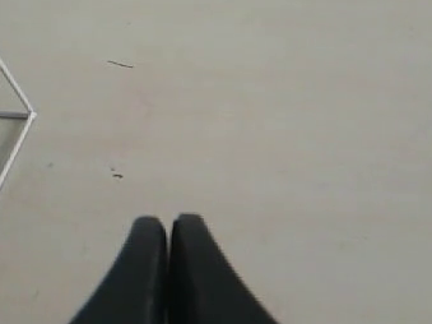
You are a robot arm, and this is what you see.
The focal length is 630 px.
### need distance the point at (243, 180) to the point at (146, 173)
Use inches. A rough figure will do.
about 2 in

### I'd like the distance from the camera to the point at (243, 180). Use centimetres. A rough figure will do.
about 39 cm

